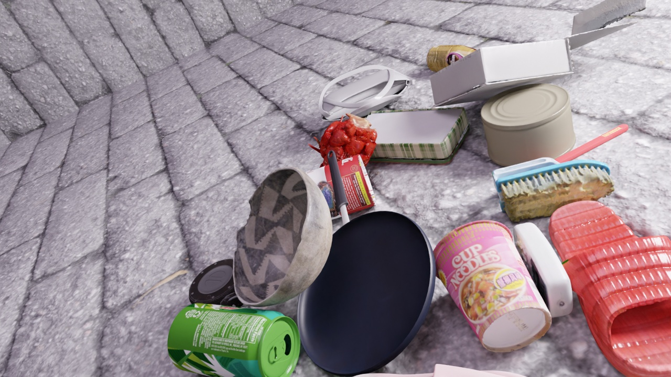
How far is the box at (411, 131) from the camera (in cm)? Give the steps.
Edge pixels: (371, 126), (468, 120)
True size: about 17.3 cm
Size in the image = sqrt((468 - 371)^2 + (126 - 120)^2) = 97 px
Focal length: about 480 px
Distance = focal length * true size / size in the image = 480 * 17.3 / 97 = 85.6 cm
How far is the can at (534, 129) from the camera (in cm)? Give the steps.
Edge pixels: (484, 131), (571, 115)
True size: about 13.5 cm
Size in the image = sqrt((571 - 484)^2 + (131 - 115)^2) = 88 px
Distance = focal length * true size / size in the image = 480 * 13.5 / 88 = 73.6 cm
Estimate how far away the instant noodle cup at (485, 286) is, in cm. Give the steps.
Edge pixels: (462, 225), (522, 348)
True size: about 14.2 cm
Size in the image = sqrt((522 - 462)^2 + (348 - 225)^2) = 137 px
Distance = focal length * true size / size in the image = 480 * 14.2 / 137 = 49.8 cm
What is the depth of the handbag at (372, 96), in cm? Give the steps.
Edge pixels: (322, 118), (410, 77)
True size: about 19.5 cm
Size in the image = sqrt((410 - 322)^2 + (118 - 77)^2) = 97 px
Distance = focal length * true size / size in the image = 480 * 19.5 / 97 = 96.5 cm
